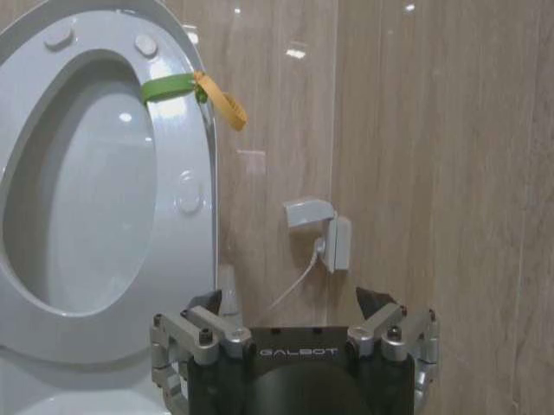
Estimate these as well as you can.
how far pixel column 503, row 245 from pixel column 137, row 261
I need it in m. About 0.498 meters apart.
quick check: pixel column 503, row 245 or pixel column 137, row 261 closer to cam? Pixel column 503, row 245 is nearer.
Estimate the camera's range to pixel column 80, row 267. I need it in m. Approximately 0.433 meters.
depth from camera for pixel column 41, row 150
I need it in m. Close to 0.421 meters.
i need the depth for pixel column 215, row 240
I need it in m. It's about 0.385 meters away.
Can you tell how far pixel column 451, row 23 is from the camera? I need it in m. 0.407 meters or so.
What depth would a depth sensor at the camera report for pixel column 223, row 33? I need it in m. Looks like 0.758 meters.
